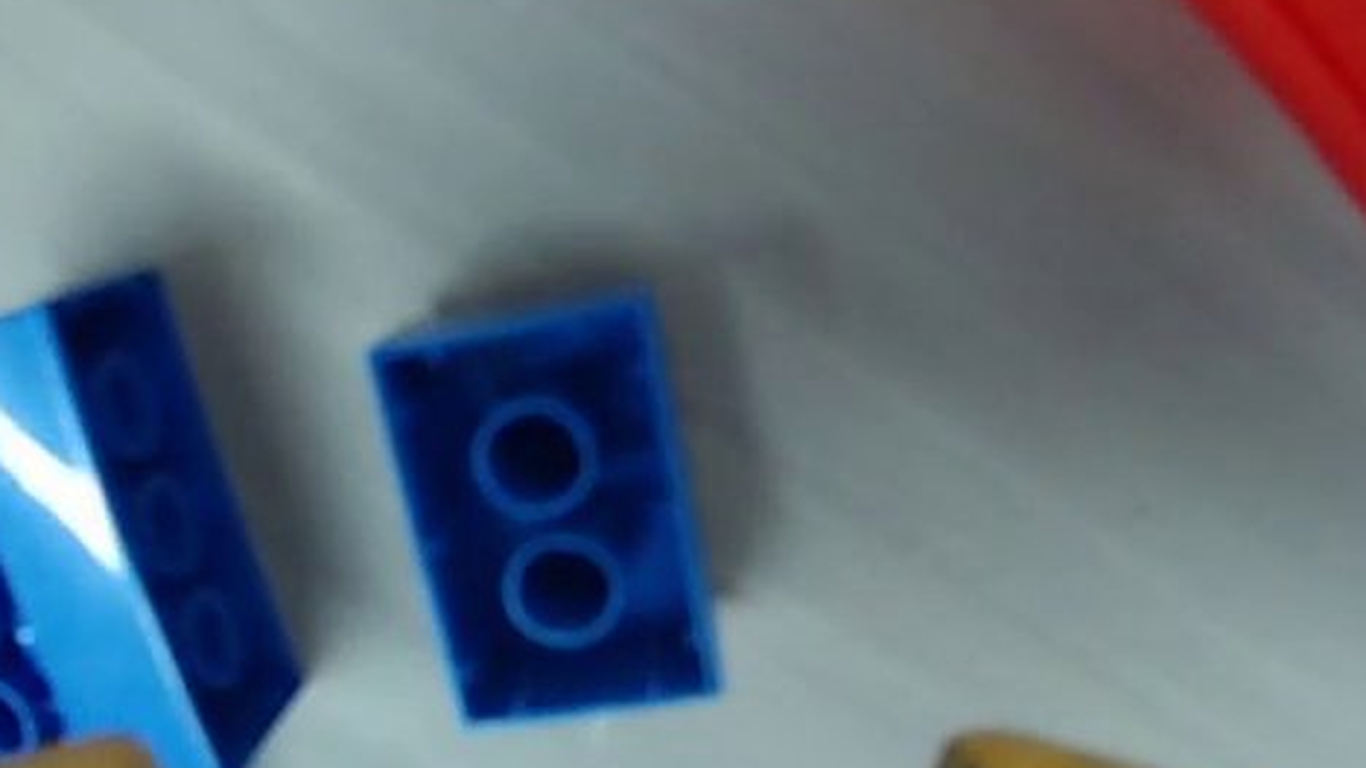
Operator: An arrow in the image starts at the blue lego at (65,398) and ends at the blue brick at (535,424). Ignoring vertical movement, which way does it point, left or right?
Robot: right
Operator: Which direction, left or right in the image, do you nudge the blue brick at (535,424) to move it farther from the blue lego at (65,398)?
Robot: right
